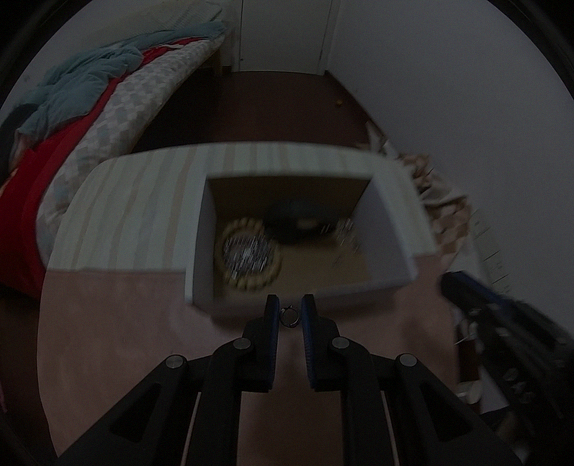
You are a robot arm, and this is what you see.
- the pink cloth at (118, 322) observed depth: 17.5 cm
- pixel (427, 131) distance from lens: 77.5 cm
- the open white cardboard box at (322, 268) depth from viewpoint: 23.8 cm
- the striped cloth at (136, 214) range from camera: 24.2 cm
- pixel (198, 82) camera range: 146.4 cm
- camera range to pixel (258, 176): 20.3 cm
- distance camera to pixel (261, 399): 16.5 cm
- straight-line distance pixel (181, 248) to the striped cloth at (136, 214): 9.3 cm
